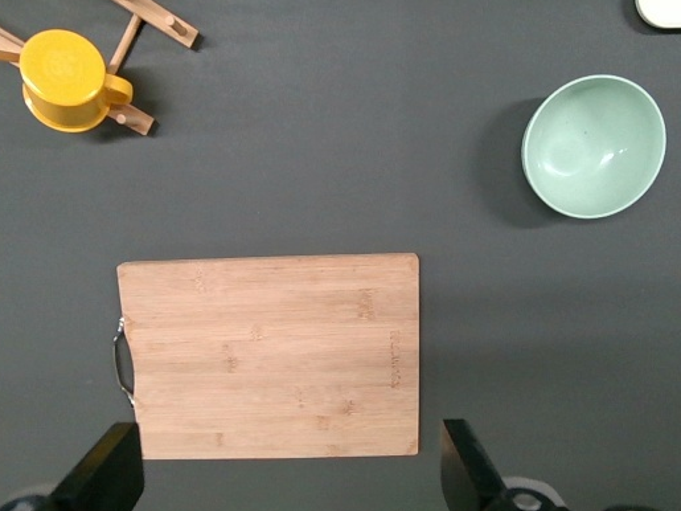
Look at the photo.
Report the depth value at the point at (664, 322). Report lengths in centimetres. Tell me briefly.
Close to 58.6 cm.

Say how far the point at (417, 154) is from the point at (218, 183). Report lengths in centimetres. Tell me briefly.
Approximately 21.6 cm.

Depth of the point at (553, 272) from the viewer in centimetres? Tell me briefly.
It's about 57.4 cm away.

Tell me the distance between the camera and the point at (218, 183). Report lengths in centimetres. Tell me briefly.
The point at (218, 183) sits about 55.4 cm away.

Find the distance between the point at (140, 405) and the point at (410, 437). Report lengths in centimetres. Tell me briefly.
~31.9 cm

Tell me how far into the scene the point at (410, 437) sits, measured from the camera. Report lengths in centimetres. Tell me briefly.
Looks like 60.2 cm.

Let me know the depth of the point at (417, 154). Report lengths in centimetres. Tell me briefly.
Roughly 55.0 cm.

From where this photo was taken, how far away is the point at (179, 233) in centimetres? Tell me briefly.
It's roughly 56.4 cm from the lens.

